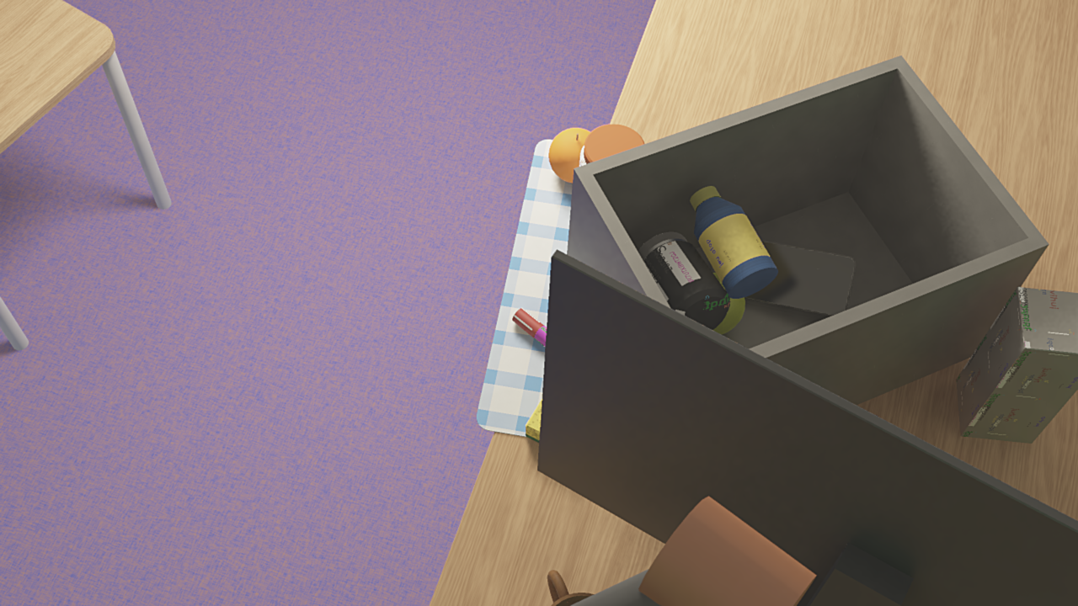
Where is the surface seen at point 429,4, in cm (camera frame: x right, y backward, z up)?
(-23.9, -276.2, 65.0)

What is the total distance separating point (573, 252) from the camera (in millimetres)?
1345

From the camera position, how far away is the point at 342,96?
2621 mm

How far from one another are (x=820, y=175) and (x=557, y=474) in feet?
1.612

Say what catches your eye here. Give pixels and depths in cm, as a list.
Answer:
- jar [685,279]: 128.4 cm
- bottle [731,244]: 127.4 cm

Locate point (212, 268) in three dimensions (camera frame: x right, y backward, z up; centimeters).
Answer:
(-61.6, -239.5, 6.6)

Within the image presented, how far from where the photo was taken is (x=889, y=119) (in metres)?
1.369

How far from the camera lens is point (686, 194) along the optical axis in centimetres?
134.8

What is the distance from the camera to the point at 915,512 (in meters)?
0.901

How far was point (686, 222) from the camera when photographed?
1.400m

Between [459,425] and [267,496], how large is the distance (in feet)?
1.149

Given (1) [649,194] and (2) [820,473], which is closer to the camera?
(2) [820,473]

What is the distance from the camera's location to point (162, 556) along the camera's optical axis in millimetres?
2100

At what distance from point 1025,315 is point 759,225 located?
35.8 cm

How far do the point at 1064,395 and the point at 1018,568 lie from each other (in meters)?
0.423

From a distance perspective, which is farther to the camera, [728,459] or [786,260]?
[786,260]

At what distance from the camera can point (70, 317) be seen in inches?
91.77
